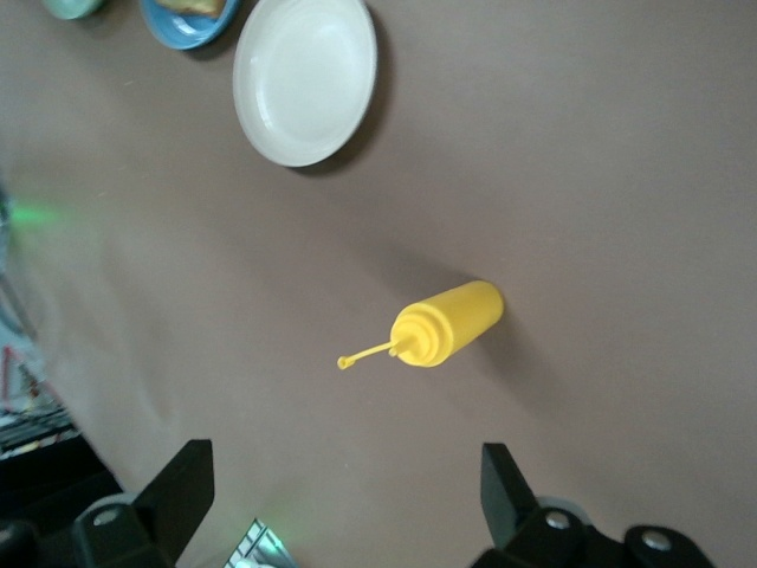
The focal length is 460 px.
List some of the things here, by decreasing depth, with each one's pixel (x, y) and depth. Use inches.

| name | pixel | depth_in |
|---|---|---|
| blue bowl | [182, 32] | 23.9 |
| white oval plate | [304, 73] | 20.6 |
| yellow squeeze bottle | [426, 333] | 12.2 |

